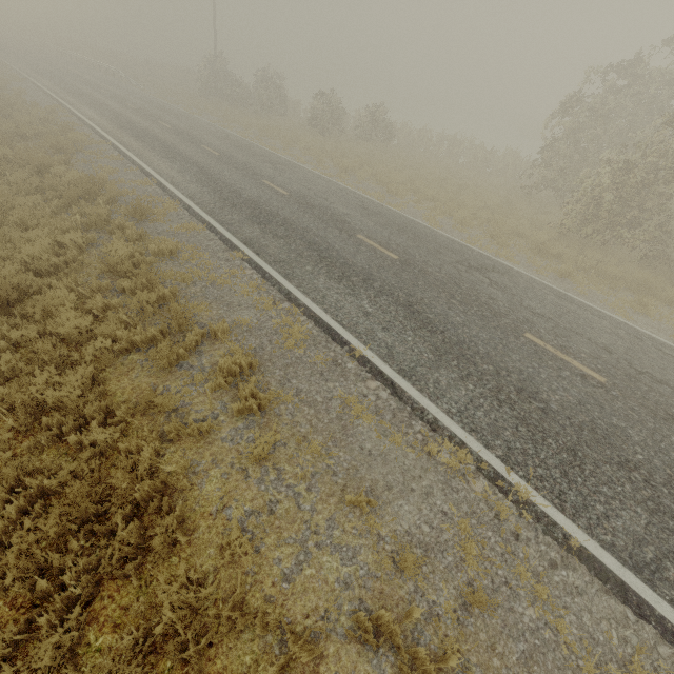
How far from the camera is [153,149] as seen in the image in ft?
51.4

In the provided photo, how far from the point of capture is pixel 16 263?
707 cm

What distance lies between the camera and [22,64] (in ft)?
103

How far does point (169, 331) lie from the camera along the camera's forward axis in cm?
668

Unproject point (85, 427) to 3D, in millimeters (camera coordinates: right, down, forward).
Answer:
(-3767, 1351, 5055)

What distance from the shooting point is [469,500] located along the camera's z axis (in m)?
4.82

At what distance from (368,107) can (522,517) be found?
2780cm

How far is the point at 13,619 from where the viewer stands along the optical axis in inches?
133

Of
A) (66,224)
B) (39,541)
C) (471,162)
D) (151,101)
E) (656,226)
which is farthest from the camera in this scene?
(151,101)

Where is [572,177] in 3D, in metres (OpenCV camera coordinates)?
(11.58, -7.85, 16.58)

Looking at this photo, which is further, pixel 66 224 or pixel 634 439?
pixel 66 224

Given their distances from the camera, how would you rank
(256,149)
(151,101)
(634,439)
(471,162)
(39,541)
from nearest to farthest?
(39,541) < (634,439) < (256,149) < (471,162) < (151,101)

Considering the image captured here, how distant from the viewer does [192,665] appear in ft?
10.3

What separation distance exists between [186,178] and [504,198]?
15.3 meters

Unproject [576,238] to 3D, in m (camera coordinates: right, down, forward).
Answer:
(9.85, -4.05, 13.85)

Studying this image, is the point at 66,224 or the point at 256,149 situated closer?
the point at 66,224

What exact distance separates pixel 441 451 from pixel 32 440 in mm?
5932

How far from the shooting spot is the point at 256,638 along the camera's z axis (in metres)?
3.47

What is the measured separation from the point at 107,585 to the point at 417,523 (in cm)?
368

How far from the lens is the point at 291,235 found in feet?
34.0

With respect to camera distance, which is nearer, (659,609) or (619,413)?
(659,609)

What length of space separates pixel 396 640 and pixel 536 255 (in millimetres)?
12957
